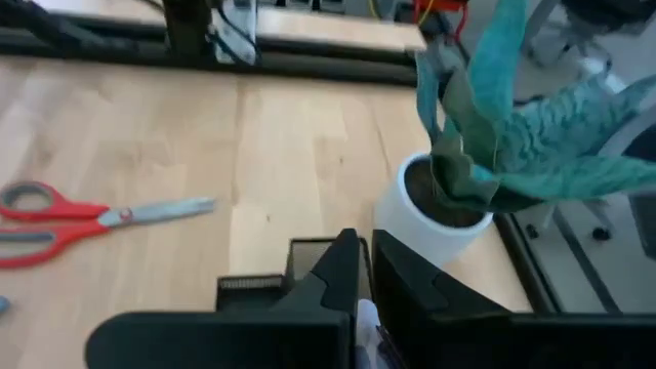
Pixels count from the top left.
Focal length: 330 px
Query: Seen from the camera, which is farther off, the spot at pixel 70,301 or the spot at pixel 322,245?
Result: The spot at pixel 70,301.
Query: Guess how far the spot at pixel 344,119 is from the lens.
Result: Approximately 44.0 cm.
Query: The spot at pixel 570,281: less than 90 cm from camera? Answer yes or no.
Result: No.
